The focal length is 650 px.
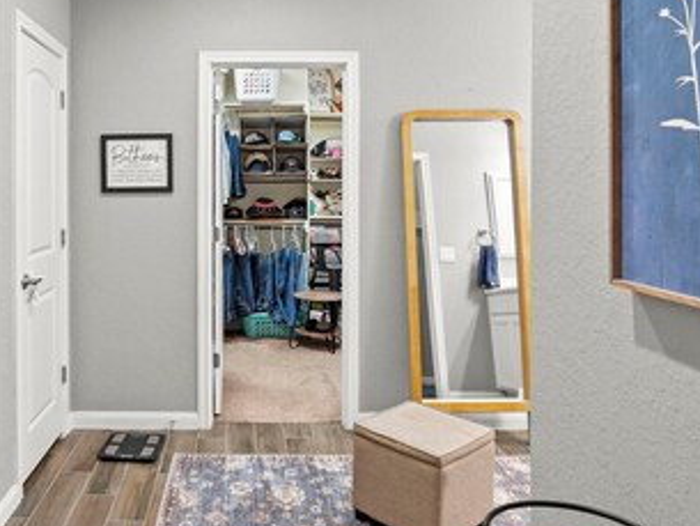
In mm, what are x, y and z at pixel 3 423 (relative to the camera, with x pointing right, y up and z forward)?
(-1398, -649, 2461)

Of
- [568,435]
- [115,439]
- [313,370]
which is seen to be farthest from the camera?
[313,370]

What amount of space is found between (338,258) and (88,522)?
12.2 feet

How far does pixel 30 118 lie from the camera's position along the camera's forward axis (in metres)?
2.66

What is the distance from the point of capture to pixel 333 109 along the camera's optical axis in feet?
18.9

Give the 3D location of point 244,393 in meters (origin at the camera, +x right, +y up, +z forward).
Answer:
(-0.72, -0.84, 4.27)

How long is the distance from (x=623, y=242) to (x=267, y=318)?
4.81 m

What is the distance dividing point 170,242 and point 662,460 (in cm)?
275

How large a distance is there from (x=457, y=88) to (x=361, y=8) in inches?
27.4

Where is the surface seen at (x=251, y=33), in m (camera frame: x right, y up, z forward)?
(-0.55, 1.27, 3.42)

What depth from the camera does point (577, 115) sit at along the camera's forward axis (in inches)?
55.0

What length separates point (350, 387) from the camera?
12.1 ft

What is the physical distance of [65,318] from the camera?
327 centimetres

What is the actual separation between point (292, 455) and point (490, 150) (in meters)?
1.94

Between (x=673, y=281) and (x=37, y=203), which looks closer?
(x=673, y=281)

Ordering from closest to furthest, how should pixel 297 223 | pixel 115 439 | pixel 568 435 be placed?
pixel 568 435
pixel 115 439
pixel 297 223

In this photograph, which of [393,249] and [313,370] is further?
[313,370]

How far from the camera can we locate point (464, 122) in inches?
145

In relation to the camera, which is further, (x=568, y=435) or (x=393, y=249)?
(x=393, y=249)

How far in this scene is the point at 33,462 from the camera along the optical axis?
284cm

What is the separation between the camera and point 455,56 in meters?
3.65

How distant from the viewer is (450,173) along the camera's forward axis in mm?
3675

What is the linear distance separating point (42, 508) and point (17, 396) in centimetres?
47
